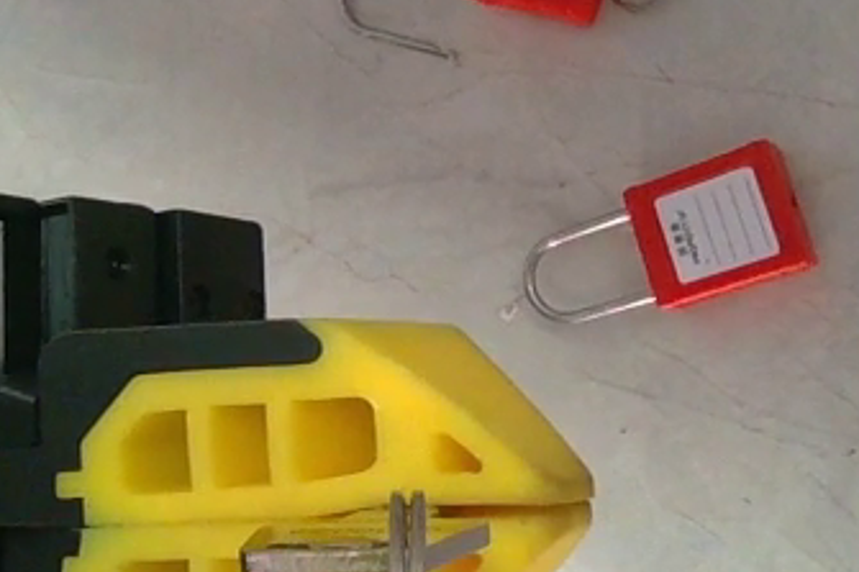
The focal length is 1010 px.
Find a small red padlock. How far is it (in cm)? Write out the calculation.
Location: (716, 224)
Edge pixels: (641, 184), (681, 306)
Span in pixels = √((681 − 641)² + (306 − 184)²) = 128 px
Real span ≈ 3.8 cm
Distance from the camera = focal length × real span ÷ span in pixels = 1010 × 3.8 ÷ 128 = 30.0 cm
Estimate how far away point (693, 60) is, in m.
0.32
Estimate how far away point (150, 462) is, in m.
0.13
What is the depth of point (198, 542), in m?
0.13
